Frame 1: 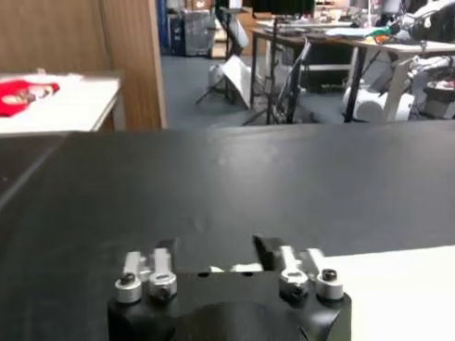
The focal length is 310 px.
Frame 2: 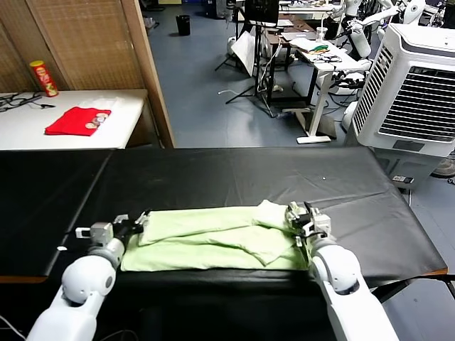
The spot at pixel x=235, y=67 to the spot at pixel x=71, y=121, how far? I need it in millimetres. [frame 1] 2864 millimetres
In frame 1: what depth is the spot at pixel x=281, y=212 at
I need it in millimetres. 349 millimetres
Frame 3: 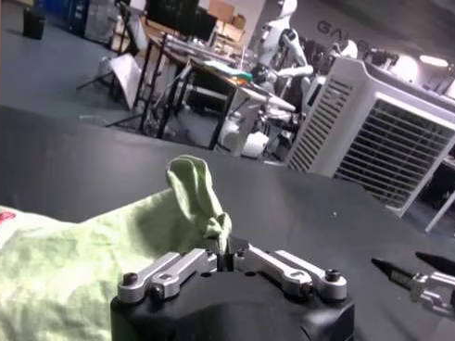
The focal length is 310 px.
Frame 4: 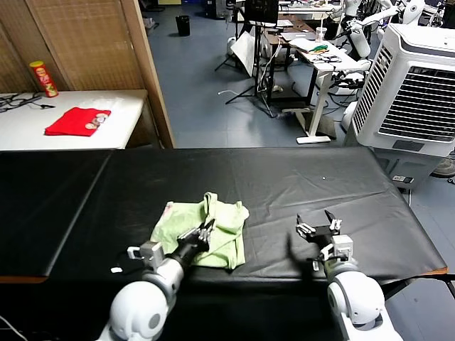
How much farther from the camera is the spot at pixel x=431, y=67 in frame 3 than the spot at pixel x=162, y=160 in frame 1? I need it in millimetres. 5889 millimetres
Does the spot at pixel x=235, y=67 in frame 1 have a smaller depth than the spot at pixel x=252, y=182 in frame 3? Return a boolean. false
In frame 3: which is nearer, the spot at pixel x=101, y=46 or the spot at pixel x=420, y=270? the spot at pixel x=420, y=270
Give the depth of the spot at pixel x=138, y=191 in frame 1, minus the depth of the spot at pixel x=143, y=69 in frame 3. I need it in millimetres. -2757 millimetres
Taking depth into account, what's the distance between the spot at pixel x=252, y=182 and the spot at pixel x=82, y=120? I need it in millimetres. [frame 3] 2267 millimetres
